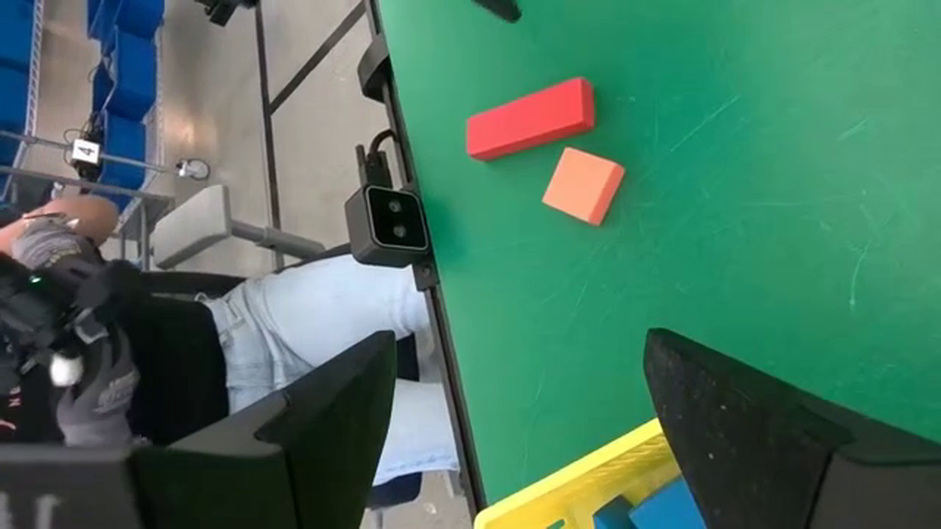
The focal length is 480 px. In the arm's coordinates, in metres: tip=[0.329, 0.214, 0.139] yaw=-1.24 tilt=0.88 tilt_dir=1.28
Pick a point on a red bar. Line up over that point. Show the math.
Red bar: pixel (547, 116)
Going straight down, the gripper lands at: (716, 334)
Offset right in the picture ≈ -0.075 m
Offset up in the picture ≈ 0.116 m
Picture right, in the arm's axes = (cos(yaw), sin(yaw)) = (cos(-1.24), sin(-1.24)) = (0.325, -0.946)
Picture up, in the arm's axes = (-sin(yaw), cos(yaw)) = (0.946, 0.325)
Move = offset right × picture right + offset up × picture up = -0.075 × (0.325, -0.946) + 0.116 × (0.946, 0.325) = (0.085, 0.109) m
Target = tip + move = (0.329, 0.214) + (0.085, 0.109) = (0.414, 0.323) m
Length of the move = √(0.085² + 0.109²) = 0.138 m
Lined up before moving (within 0.02 m)? 0.138 ≥ 0.02, so no
